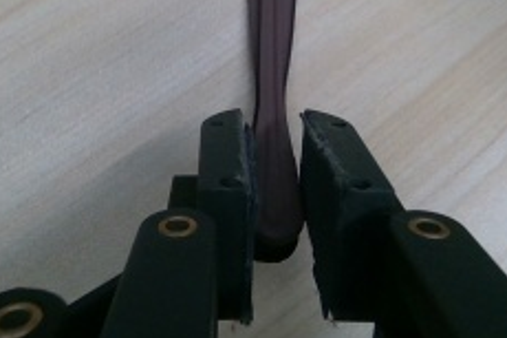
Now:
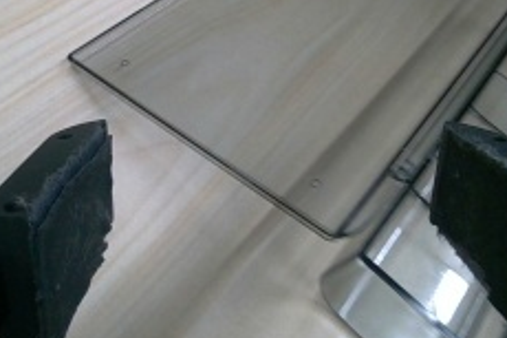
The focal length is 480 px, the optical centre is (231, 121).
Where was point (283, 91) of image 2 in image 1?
out of view
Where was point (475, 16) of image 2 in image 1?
out of view
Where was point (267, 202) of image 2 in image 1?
out of view
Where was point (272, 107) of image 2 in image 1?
out of view
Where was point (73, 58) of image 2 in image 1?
out of view
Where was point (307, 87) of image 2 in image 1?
out of view
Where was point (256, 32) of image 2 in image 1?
out of view
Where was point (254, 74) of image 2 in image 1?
out of view
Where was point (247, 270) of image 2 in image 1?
out of view
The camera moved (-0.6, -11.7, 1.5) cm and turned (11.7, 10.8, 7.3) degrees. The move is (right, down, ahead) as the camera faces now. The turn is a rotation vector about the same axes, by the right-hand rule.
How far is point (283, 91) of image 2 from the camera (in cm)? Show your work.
Match in image 1: out of view, so can't triangulate
Estimated depth ~ 20.7 cm
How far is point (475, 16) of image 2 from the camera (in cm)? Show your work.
Match in image 1: out of view, so can't triangulate
Estimated depth ~ 25.9 cm
